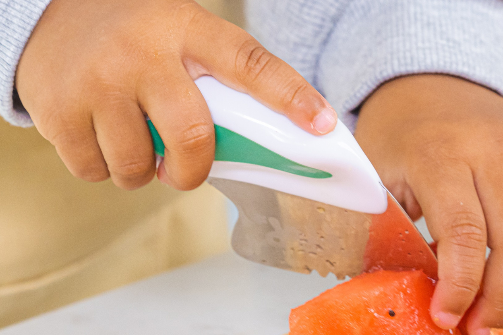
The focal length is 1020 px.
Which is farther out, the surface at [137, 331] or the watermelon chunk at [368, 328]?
The surface at [137, 331].
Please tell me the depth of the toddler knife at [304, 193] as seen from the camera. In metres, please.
0.308 m.
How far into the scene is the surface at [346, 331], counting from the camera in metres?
0.308 m.
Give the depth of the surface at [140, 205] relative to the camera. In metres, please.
0.473 m.
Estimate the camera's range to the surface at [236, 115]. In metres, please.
0.295 m.
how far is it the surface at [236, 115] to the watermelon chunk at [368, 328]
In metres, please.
0.078 m.
